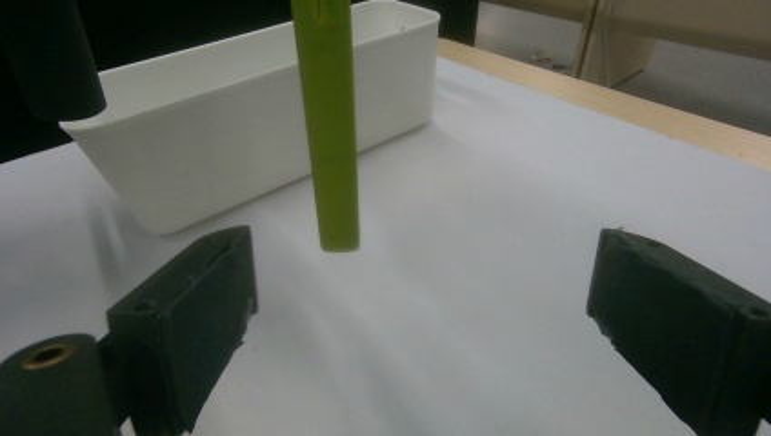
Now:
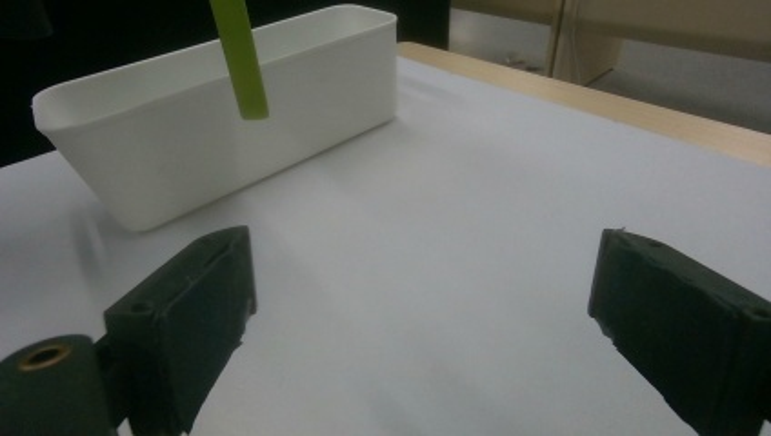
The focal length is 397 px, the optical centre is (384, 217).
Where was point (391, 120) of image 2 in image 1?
[426, 124]
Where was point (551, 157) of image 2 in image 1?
[600, 174]
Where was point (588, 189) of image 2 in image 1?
[643, 214]
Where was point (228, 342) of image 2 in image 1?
on the gripper
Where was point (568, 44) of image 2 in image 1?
[599, 43]
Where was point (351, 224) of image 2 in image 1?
[385, 239]
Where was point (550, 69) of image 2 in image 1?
[578, 69]
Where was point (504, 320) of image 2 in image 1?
[555, 362]
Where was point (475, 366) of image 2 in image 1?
[524, 414]
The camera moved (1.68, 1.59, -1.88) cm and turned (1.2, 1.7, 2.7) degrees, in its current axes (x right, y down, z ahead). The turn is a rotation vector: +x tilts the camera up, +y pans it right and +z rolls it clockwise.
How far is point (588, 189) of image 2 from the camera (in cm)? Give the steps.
In image 1: (643, 214)
Lens distortion: small
Without the rotation = (643, 214) rotated by (-1.2, -1.7, -2.7) degrees = (626, 211)
Shift in x = 626 - 588 = 38 px
Pixels from centre = 626 - 384 = 242 px
Depth = (focal length × move right - pixels from centre × move ahead) / shift = (397 × 1.68 - 242 × (-1.88)) / 38 = (666.96 - (-454.96)) / 38 = 1121.92 / 38 = 29.5 cm
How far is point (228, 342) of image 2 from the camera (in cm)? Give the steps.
In image 1: it moves with the camera, so can't triangulate
Estimated depth ≈ 7.9 cm
